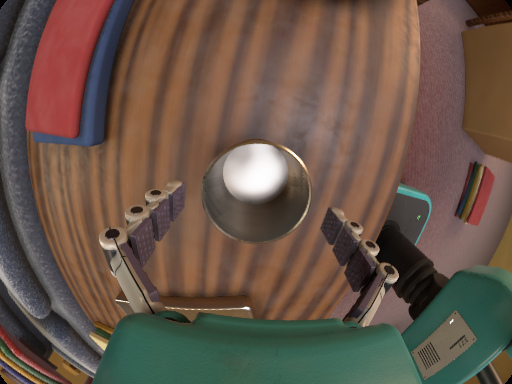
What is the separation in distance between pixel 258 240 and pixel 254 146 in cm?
11.4

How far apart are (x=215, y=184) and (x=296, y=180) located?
89mm

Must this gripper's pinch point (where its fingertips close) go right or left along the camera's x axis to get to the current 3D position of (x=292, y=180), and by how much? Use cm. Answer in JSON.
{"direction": "right", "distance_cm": 4.3}

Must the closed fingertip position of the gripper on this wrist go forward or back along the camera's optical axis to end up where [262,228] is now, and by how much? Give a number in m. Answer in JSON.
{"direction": "forward", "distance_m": 0.054}

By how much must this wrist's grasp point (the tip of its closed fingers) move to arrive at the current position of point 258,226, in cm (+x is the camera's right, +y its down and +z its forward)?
(0.2, 2.6, 5.8)

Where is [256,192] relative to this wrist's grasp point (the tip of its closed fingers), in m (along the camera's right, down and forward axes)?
(0.000, -0.012, 0.102)

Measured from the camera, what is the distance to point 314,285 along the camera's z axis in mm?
330

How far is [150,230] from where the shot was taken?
90 mm

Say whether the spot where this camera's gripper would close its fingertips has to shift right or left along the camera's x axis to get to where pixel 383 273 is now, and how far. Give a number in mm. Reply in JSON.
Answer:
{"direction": "right", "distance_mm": 67}

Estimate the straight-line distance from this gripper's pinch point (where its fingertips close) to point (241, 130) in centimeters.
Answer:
12.4

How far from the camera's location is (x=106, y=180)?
0.249 meters

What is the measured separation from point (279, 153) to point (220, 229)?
120mm

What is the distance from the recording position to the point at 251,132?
23.3 centimetres

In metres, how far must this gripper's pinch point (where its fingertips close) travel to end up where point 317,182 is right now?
0.140

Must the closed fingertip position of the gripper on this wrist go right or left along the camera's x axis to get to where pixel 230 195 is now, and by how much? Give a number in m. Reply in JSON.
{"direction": "left", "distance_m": 0.034}

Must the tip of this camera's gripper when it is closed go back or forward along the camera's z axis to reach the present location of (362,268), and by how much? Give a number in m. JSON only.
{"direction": "back", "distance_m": 0.058}

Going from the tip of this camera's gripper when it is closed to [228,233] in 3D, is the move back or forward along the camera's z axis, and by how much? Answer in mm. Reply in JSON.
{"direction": "forward", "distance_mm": 31}

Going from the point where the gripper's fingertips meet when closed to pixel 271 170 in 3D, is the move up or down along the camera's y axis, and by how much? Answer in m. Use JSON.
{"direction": "up", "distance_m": 0.040}

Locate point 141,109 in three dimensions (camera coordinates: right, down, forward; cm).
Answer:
(-16.1, -11.6, 21.5)

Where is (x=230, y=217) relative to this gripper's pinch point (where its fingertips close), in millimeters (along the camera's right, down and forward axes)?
(-29, 16, 56)
